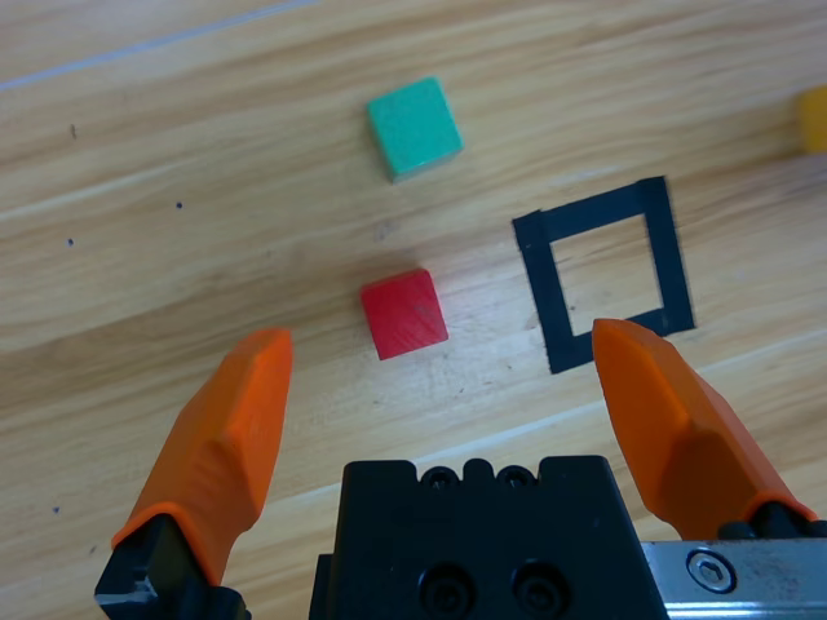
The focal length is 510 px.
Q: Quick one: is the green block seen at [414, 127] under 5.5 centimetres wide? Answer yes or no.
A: yes
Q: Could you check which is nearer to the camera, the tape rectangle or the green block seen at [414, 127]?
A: green block
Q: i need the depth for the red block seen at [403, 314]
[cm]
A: 27.5
